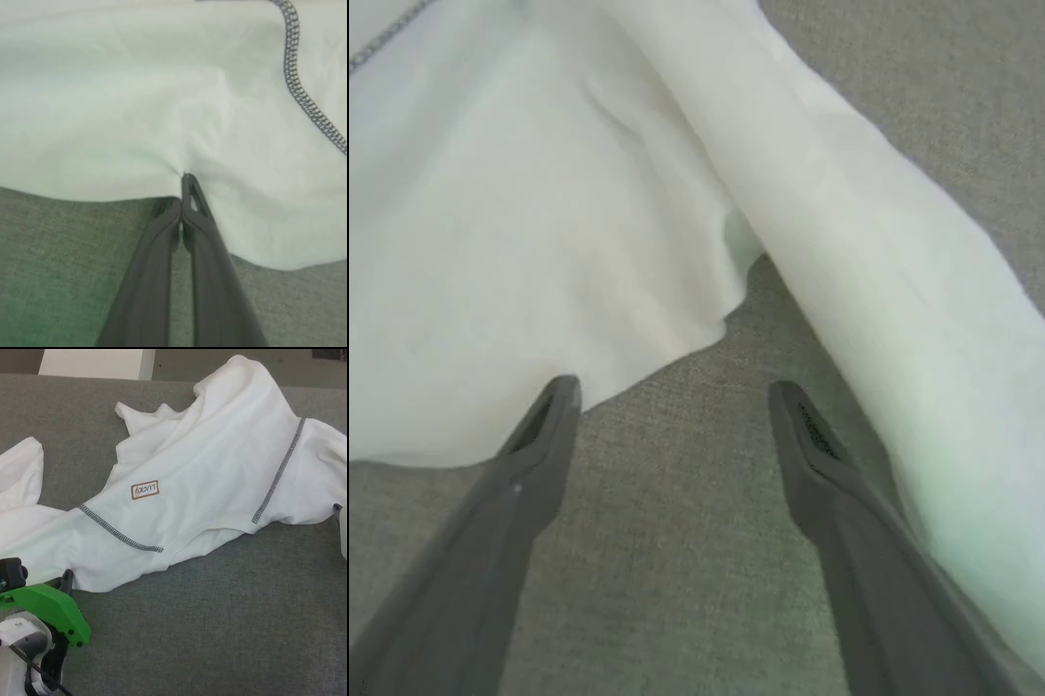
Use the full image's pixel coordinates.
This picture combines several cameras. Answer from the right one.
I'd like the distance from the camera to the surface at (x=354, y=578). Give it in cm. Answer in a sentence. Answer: The surface at (x=354, y=578) sits 9 cm from the camera.
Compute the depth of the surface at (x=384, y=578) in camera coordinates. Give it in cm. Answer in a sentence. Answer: Seen from the camera, the surface at (x=384, y=578) lies at a depth of 10 cm.
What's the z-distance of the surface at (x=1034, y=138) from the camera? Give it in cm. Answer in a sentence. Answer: The camera sees the surface at (x=1034, y=138) at a depth of 14 cm.
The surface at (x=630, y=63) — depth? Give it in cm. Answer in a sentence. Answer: From the lens, the surface at (x=630, y=63) is about 11 cm away.
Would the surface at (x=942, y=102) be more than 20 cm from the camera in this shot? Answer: No
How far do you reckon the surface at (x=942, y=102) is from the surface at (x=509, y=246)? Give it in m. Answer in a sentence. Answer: Measured in 3D, the distance from the surface at (x=942, y=102) to the surface at (x=509, y=246) is 0.12 m.
